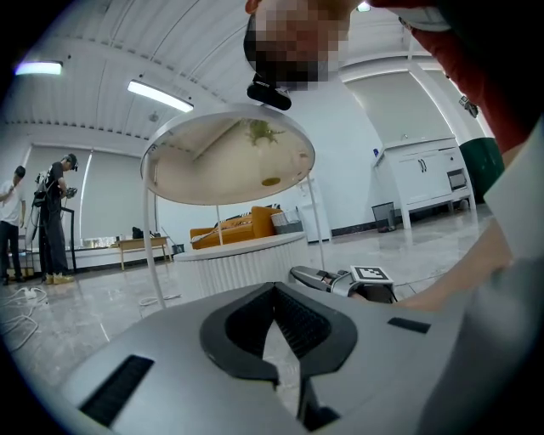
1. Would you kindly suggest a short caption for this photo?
Gripper's view of a bright indoor workspace
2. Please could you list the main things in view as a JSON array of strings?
["gripper", "round-topped table", "green plant", "orange sofa", "white cabinet", "person leaning in close", "two people standing", "ceiling lights", "cables on the floor", "black-and-white square marker"]
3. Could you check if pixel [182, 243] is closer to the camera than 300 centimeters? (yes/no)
Yes
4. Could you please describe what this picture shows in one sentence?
A wide-angle view from a gripper shows a bright indoor room with a round-topped table, an orange sofa, a white cabinet, a person leaning in close with their face blurred, and two people standing in the background on the left.
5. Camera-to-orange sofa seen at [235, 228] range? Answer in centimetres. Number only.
146
